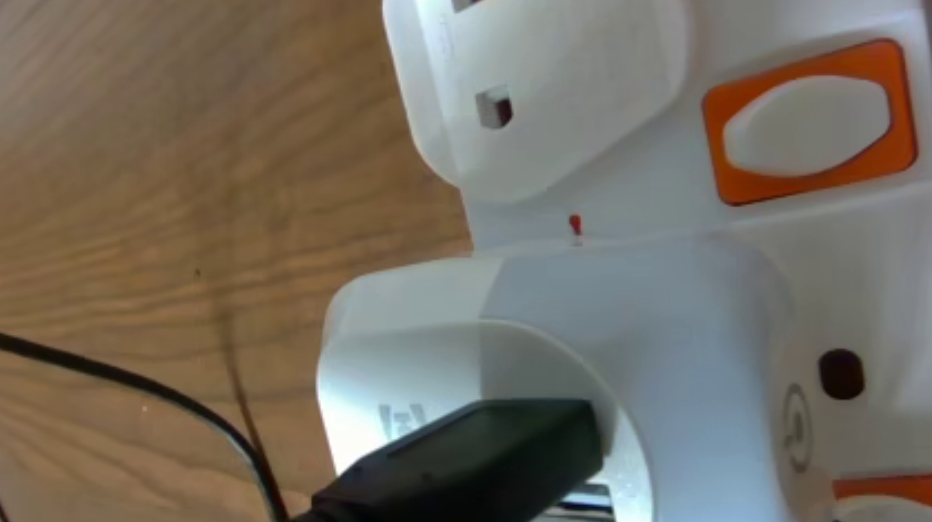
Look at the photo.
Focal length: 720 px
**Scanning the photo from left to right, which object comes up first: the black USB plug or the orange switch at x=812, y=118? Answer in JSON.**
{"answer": "the black USB plug"}

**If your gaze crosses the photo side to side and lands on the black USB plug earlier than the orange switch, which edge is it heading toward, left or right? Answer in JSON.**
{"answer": "right"}

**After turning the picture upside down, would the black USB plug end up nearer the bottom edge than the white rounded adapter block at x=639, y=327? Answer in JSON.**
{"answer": "no"}

